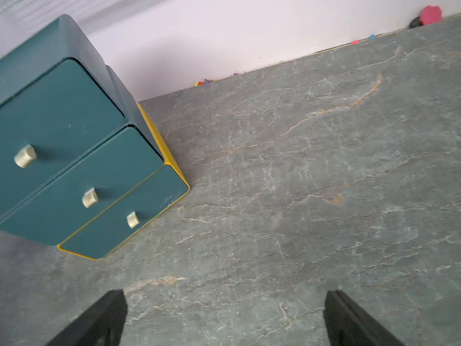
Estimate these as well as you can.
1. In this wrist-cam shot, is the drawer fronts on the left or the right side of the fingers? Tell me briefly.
It's left for the drawer fronts.
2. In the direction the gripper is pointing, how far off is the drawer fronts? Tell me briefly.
About 5.2 inches, forward only.
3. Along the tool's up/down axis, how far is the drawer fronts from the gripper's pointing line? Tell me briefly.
Estimate: 1.1 inches up.
